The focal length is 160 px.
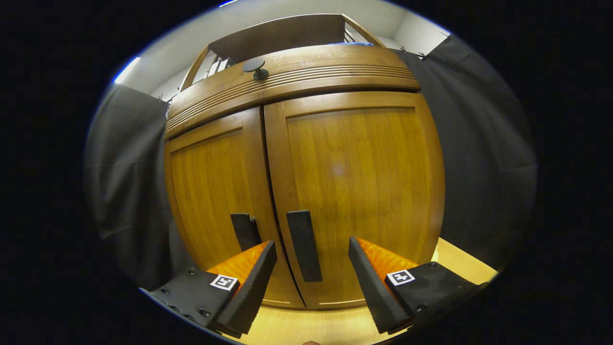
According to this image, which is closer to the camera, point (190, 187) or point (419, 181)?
point (419, 181)

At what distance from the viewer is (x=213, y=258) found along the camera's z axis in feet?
0.81

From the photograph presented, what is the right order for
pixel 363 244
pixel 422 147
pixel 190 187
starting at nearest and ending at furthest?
pixel 363 244
pixel 422 147
pixel 190 187

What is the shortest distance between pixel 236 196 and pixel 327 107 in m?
0.21

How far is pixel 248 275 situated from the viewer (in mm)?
78

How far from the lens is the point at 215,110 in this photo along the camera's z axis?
0.718ft

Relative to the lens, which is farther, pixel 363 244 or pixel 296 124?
pixel 296 124

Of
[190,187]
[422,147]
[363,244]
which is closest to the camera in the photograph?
[363,244]

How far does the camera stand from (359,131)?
0.20 meters

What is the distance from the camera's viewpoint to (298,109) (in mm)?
209

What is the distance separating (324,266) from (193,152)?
34.0 cm

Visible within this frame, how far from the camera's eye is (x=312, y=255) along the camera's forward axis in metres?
0.20

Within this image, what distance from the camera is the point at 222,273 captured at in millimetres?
75

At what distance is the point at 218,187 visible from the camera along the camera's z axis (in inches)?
9.14

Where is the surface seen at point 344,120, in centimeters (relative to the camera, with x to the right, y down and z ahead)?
(5.3, -9.2, 20.3)

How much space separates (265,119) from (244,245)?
0.22m

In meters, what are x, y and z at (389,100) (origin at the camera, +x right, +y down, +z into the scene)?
(0.129, -0.136, 0.190)

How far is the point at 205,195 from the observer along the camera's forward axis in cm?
23.5

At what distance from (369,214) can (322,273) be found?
0.493 feet

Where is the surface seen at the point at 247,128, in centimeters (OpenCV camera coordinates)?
(-9.6, -8.6, 22.1)

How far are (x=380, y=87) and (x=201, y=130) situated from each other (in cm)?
33.0

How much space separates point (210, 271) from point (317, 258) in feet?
0.55

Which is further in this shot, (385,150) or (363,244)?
(385,150)
